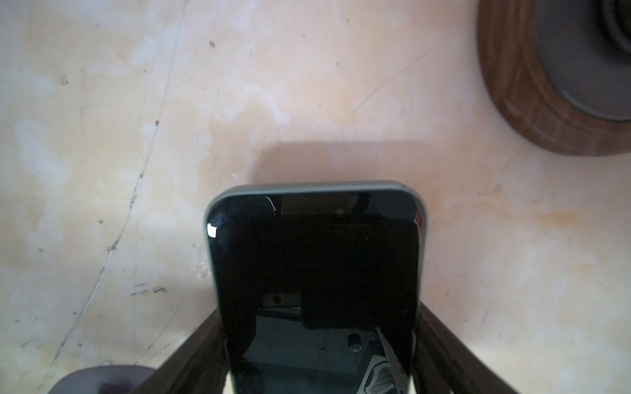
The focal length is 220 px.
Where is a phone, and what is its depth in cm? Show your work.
Location: (331, 326)
Edges: (215, 287), (419, 287)
Span in the image = 419 − 215 = 204 px
Physical span ≈ 7.1 cm
Depth = focal length × physical span / span in the image = 220 × 7.1 / 204 = 7.7 cm
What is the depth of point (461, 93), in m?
0.083
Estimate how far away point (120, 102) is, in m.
0.084
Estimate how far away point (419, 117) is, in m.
0.085
